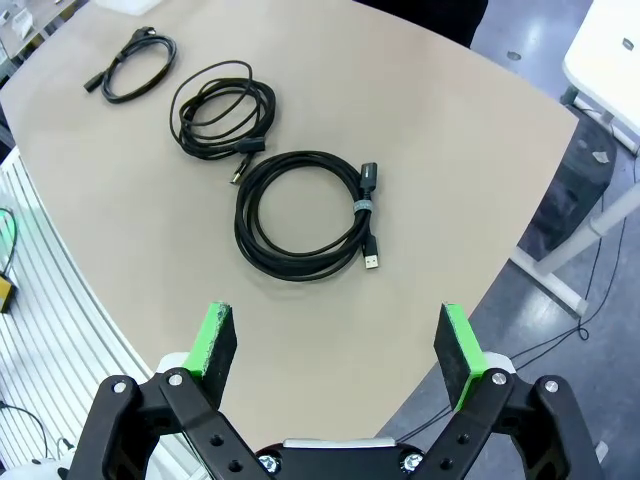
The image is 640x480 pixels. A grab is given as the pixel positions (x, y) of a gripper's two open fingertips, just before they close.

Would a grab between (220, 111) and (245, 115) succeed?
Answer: Yes

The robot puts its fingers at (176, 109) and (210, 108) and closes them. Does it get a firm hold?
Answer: Yes

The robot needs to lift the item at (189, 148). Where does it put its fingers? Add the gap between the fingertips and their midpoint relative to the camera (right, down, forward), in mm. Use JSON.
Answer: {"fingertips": [[191, 170], [212, 115]], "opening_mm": 90, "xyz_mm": [-156, -139, 441]}

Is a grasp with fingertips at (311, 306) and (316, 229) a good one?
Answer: Yes

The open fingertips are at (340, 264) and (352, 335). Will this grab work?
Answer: No

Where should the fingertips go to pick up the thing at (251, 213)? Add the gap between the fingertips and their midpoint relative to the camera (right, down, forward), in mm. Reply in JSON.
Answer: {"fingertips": [[230, 216], [270, 214]], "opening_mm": 47, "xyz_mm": [-79, -36, 394]}

